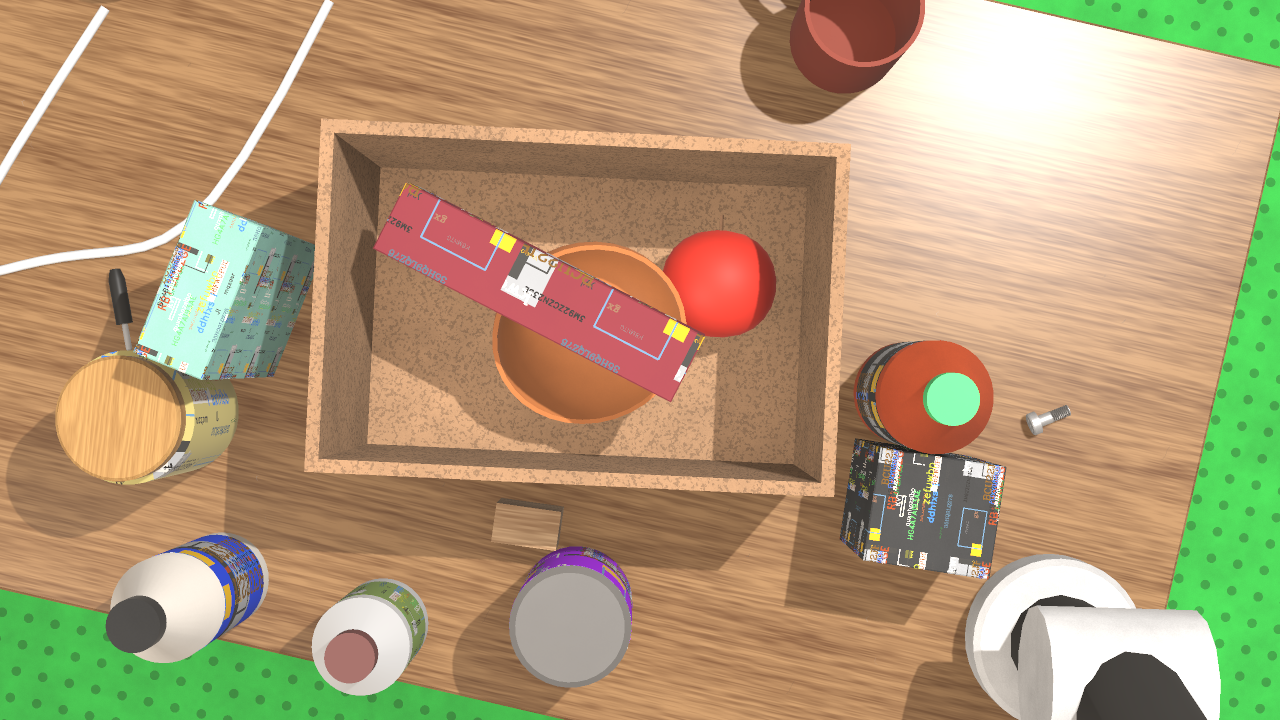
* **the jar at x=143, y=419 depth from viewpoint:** 96.7 centimetres
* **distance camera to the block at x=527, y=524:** 106.2 centimetres
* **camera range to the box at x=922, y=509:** 98.3 centimetres
